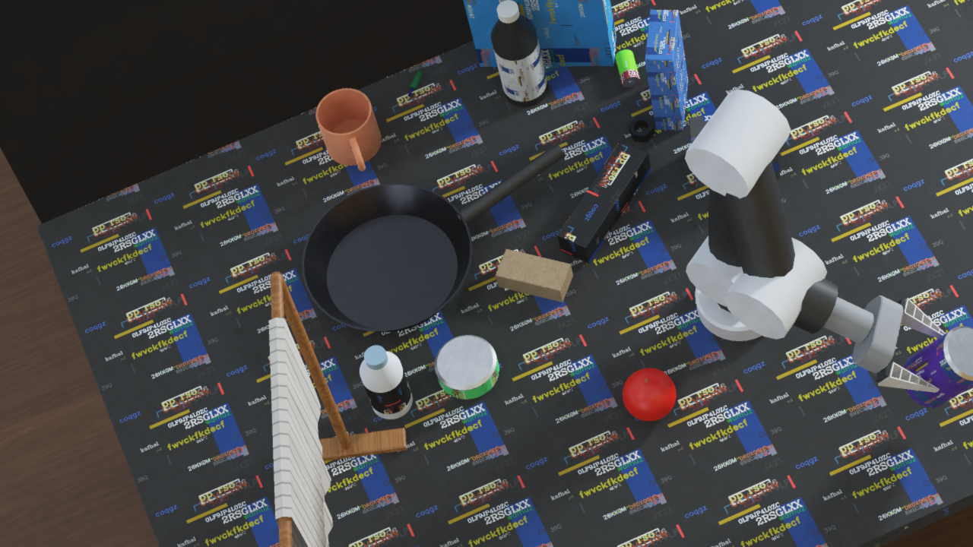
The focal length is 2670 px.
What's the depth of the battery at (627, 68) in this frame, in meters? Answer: 3.83 m
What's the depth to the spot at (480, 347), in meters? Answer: 3.62 m
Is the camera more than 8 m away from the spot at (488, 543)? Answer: Nope
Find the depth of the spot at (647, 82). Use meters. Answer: 3.85 m
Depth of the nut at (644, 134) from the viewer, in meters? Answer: 3.78 m
